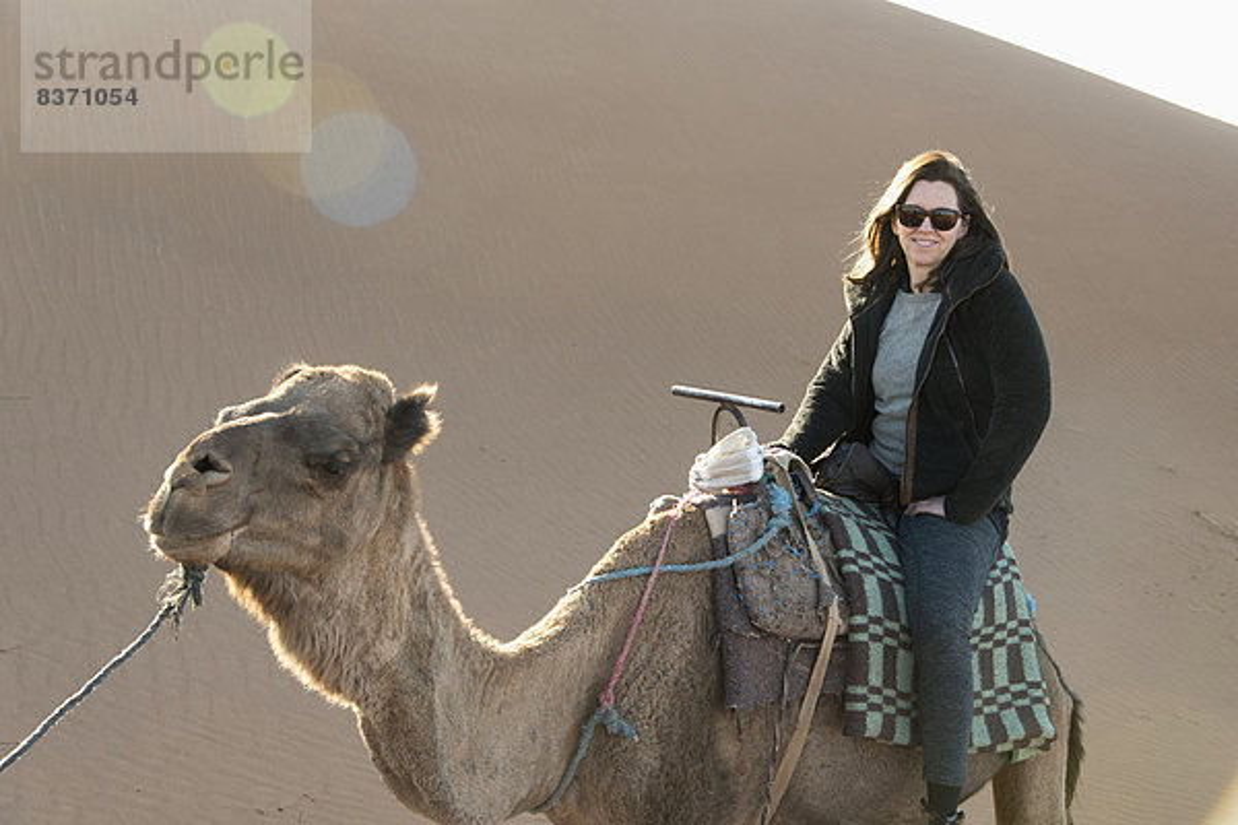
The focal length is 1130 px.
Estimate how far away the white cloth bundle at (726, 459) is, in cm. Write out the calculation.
Edge pixels: (688, 471), (763, 471)
Actual size ≈ 22.9 cm
Apparent size = 763 − 688 = 75 px
Distance from the camera = focal length × actual size ÷ apparent size = 1130 × 22.9 ÷ 75 = 345.0 cm
